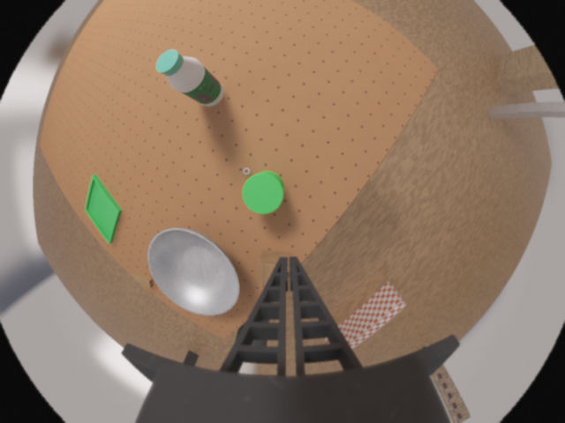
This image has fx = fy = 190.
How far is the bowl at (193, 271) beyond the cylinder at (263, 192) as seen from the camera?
Approximately 4.0 in.
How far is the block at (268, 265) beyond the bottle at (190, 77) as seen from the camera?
Approximately 4.6 in.
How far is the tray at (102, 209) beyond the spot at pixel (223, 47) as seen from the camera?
Approximately 3.5 in.
